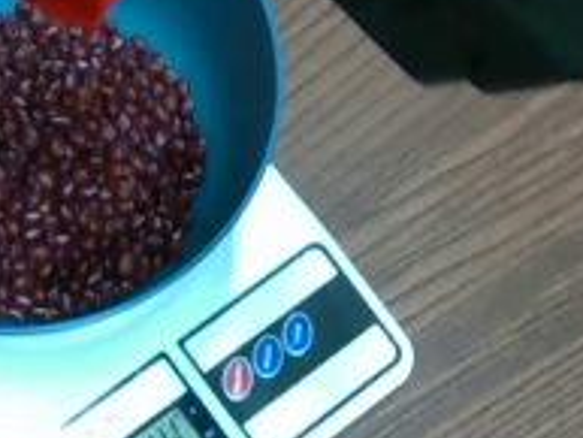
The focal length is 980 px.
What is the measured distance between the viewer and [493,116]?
43.8cm

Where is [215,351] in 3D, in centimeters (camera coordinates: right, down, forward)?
(-2.9, 4.9, 36.2)

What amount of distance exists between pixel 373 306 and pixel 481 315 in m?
0.051

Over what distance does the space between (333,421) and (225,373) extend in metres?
0.044

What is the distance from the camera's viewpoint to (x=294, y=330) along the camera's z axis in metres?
0.371

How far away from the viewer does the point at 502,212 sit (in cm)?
42.2

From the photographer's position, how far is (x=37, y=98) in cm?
34.9

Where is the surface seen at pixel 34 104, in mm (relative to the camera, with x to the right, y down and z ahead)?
(-93, -41, 347)

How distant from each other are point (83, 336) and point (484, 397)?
0.158m

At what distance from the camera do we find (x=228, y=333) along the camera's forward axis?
0.365 meters

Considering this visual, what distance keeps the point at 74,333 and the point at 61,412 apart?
0.029 meters

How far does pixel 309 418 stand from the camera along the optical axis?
1.196 feet

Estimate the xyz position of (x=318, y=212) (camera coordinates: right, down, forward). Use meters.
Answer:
(0.009, -0.002, 0.409)

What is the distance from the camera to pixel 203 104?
1.198 feet

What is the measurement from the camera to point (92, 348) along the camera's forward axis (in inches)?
13.88

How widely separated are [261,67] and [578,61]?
22.4 centimetres

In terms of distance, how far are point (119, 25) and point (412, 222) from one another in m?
0.142

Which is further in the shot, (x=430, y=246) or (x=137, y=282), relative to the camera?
(x=430, y=246)

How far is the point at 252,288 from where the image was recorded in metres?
0.371
